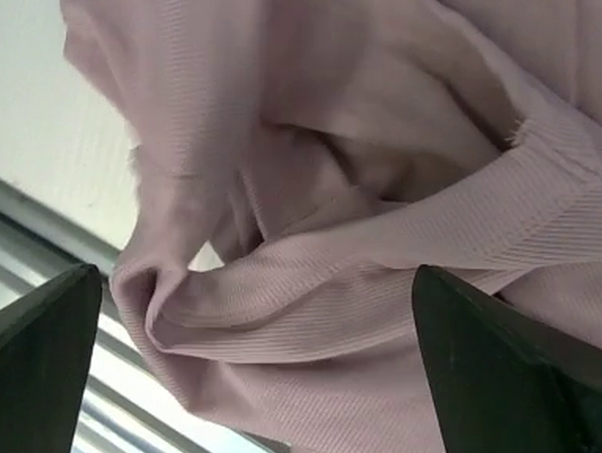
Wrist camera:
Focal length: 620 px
[INFO] camera proximity the spot at pixel (242, 161) vs the spot at pixel (266, 7): spot at pixel (266, 7)
[INFO] the spot at pixel (340, 82) observed depth (metres): 0.236
[INFO] depth at the spot at pixel (480, 148) (metres): 0.224
